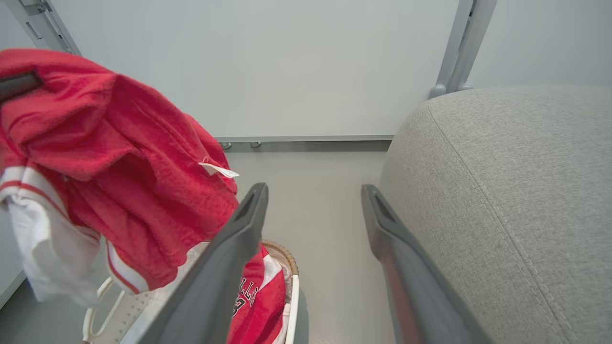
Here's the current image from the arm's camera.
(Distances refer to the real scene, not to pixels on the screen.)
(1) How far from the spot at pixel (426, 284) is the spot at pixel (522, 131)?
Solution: roughly 11.6 inches
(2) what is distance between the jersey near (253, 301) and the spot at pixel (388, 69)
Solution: roughly 23.0 inches
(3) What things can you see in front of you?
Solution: I can see red and white clothing, a basket, a rounded grey fabric-covered piece that looks like furniture, white panels and my gripper fingers.
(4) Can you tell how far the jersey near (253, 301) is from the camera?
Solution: roughly 13.3 inches
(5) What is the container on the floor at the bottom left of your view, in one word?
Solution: Basket
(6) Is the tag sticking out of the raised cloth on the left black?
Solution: No, the tag sticking out of that cloth is white.
